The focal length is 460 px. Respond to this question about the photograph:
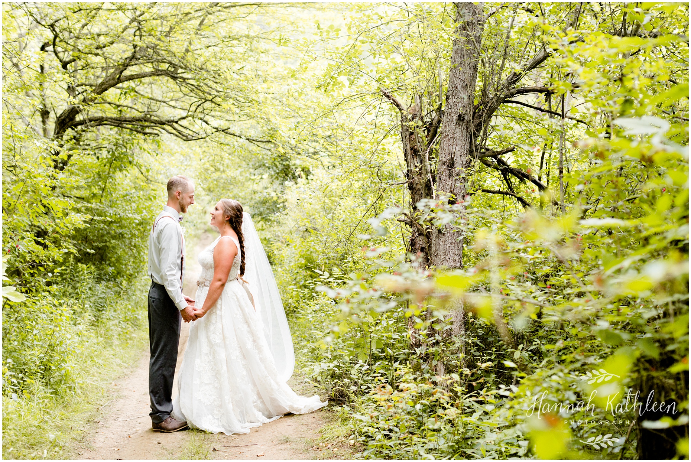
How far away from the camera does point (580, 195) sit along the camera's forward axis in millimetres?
2980

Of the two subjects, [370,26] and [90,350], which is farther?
[90,350]

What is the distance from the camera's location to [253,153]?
10.3 m

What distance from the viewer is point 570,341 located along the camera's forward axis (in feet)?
9.17

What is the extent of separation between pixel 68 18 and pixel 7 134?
293cm

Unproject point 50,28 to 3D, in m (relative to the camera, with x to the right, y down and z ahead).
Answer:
(-5.03, -3.46, 7.85)

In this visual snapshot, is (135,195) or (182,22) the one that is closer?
(182,22)

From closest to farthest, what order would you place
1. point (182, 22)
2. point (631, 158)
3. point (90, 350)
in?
1. point (631, 158)
2. point (90, 350)
3. point (182, 22)

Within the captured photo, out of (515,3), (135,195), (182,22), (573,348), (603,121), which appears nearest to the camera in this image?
(573,348)

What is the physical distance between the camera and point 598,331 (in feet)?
6.24

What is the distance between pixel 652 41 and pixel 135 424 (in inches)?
211

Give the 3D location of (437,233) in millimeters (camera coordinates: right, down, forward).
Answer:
(903, 24, 4500)

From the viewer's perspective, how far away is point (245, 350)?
4.73 meters

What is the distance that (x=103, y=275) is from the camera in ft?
34.8

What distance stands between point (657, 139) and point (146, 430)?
16.0 feet

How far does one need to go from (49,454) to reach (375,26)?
17.0ft

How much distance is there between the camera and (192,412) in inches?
176

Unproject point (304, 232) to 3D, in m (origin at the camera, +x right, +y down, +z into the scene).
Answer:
(-1.07, 0.03, 12.06)

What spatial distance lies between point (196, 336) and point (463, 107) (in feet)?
11.7

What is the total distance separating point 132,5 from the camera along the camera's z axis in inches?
323

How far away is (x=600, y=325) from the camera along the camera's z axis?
2.09 meters

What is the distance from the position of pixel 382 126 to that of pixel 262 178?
36.9 feet
